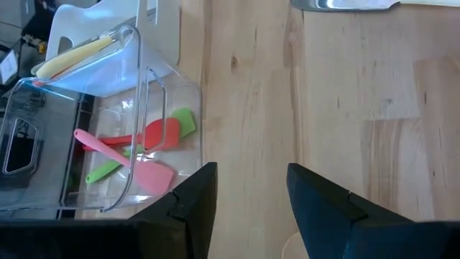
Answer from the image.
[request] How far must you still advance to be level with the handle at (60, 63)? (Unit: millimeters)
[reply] roughly 230 mm
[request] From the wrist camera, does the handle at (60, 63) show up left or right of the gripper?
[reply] left
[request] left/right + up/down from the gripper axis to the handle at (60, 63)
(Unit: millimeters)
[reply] 246 mm to the left, 35 mm up
